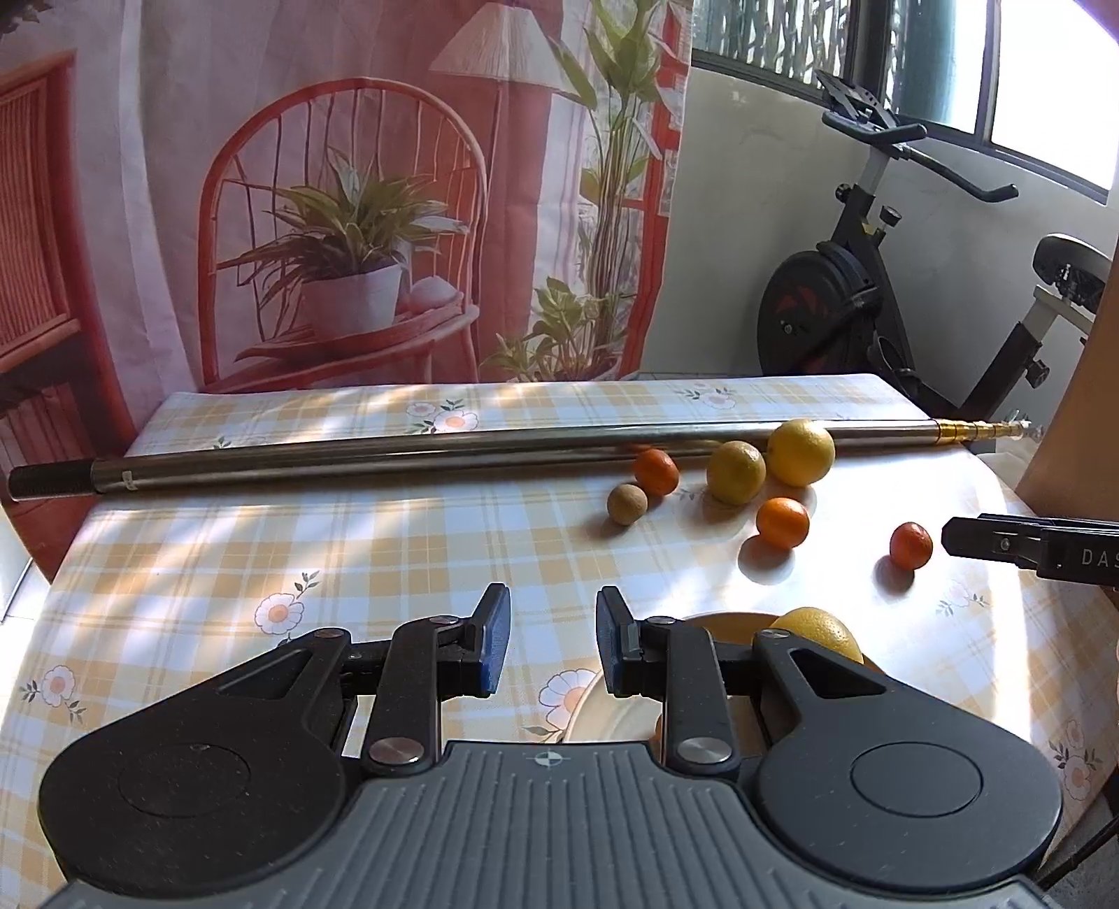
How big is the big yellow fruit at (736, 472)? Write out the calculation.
Physical size ≈ 4.8 cm
Edge pixels: (736, 440), (736, 505)
Apparent size = 505 - 440 = 65 px
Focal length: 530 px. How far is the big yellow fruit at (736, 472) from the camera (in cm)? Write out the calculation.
Depth = focal length * physical size / apparent size = 530 * 4.8 / 65 = 39.1 cm
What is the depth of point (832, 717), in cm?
6.2
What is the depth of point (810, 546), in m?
0.354
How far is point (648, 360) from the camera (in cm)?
159.7
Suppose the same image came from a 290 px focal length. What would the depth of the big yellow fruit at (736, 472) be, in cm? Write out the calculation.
Depth = focal length * physical size / apparent size = 290 * 4.8 / 65 = 21.4 cm
